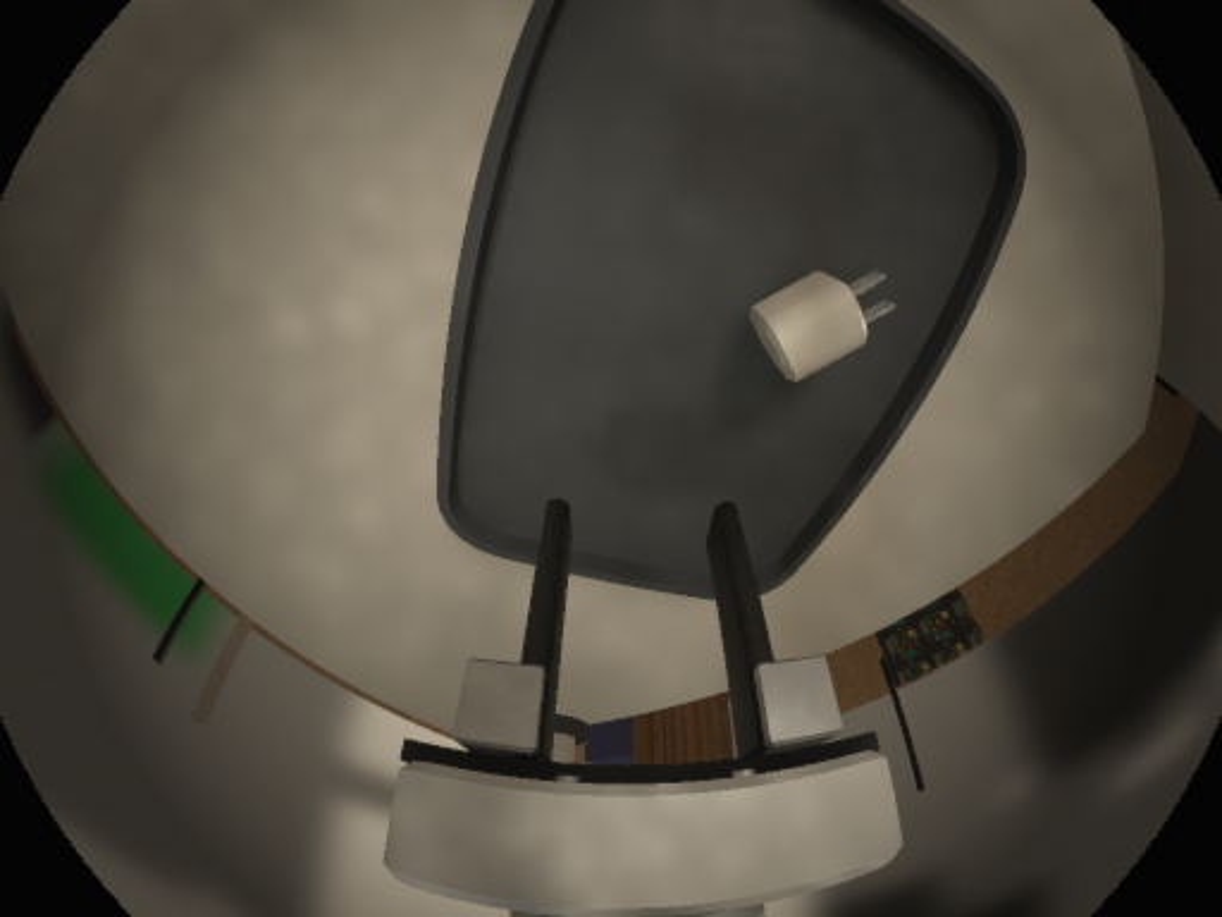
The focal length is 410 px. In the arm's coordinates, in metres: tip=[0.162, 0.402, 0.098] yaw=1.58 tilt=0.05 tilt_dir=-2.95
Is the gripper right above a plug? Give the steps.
Plug: at (815, 321)
Going straight down, the gripper lands at: (636, 424)
Error right in the image: about 0.056 m
Error up in the image: about 0.062 m
Image right, in the arm's axes = (cos(yaw), sin(yaw)) = (cos(1.58), sin(1.58)) = (-0.009, 1.000)
Image up, in the arm's axes = (-sin(yaw), cos(yaw)) = (-1.000, -0.009)
Move = error right * image right + error up * image up = 0.056 * (-0.009, 1.000) + 0.062 * (-1.000, -0.009) = (-0.063, 0.055) m
Goal = tip + move = (0.162, 0.402) + (-0.063, 0.055) = (0.099, 0.457) m
Length of the move = sqrt((-0.063)^2 + 0.055^2) = 0.084 m
Lined up (within 0.02 m)? 0.084 >= 0.02, so no
